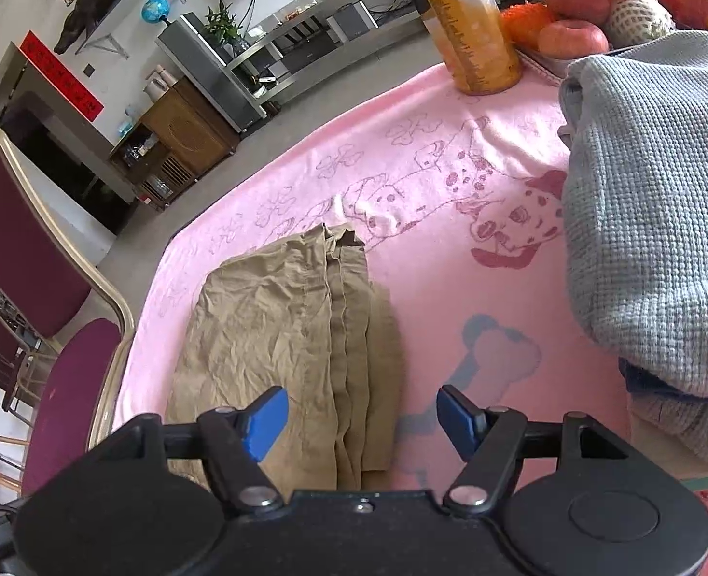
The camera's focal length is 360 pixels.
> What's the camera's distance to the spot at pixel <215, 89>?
185.7 centimeters
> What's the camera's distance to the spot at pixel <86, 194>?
269.9 centimeters
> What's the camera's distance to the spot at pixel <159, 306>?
48.8 centimeters
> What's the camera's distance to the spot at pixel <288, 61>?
186.3 centimeters
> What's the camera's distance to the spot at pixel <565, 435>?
6.9 centimeters
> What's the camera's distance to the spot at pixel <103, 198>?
282.8 centimeters
